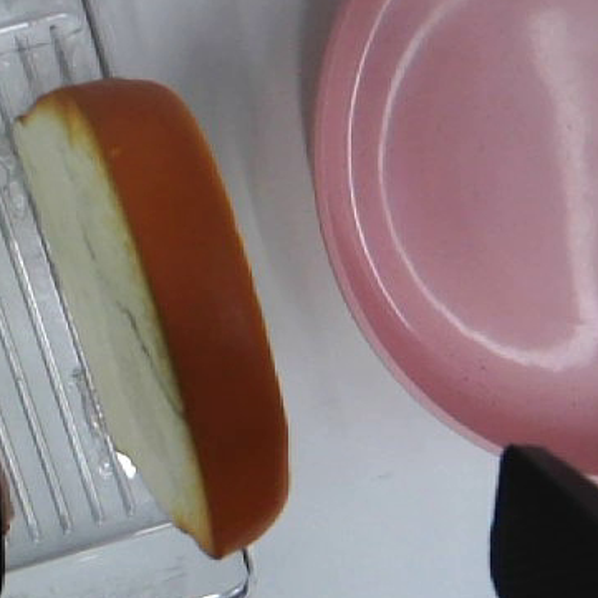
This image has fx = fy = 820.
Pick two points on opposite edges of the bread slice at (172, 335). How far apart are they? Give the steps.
Actual size ≈ 9.0 cm
Opposite edges: (93, 83), (240, 548)
Size in the image = sqrt((240 - 93)^2 + (548 - 83)^2) = 488 px
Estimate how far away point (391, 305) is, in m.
0.26
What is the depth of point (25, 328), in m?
0.27
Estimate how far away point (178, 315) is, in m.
0.13
